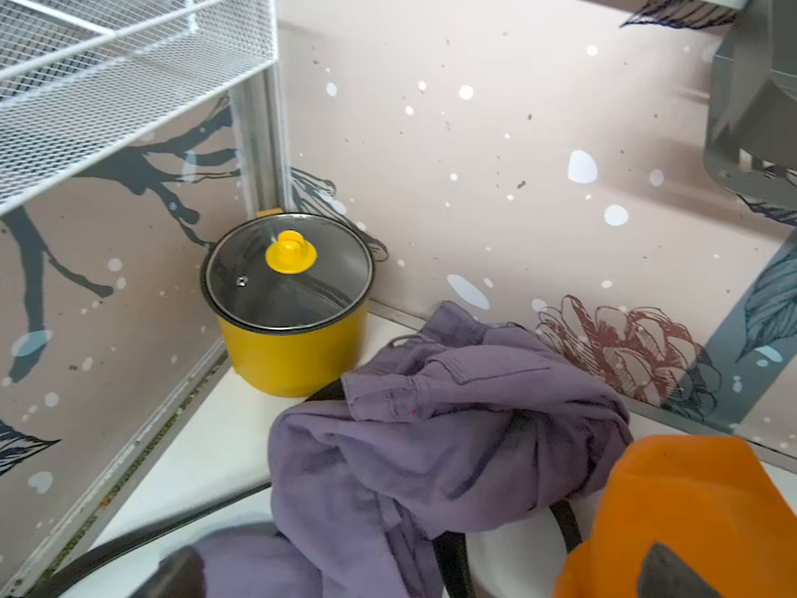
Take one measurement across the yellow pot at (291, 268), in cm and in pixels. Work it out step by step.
Actual size: about 18.6 cm
Opposite edges: (263, 217), (331, 381)
Size in the image = sqrt((331 - 263)^2 + (381 - 217)^2) = 178 px
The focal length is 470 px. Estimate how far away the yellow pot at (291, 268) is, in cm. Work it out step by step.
Distance = focal length * actual size / size in the image = 470 * 18.6 / 178 = 49.1 cm
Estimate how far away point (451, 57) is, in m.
0.440
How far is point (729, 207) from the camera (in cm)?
44.2
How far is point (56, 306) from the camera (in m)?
0.378
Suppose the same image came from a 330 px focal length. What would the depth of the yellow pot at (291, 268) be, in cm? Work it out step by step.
Distance = focal length * actual size / size in the image = 330 * 18.6 / 178 = 34.5 cm
